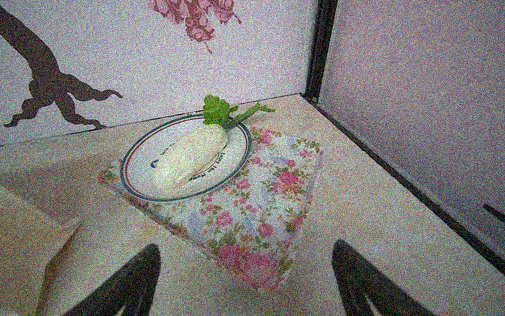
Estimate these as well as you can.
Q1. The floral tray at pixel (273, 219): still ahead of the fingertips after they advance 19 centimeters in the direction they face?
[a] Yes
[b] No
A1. [b] No

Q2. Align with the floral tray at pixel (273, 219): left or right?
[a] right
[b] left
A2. [a] right

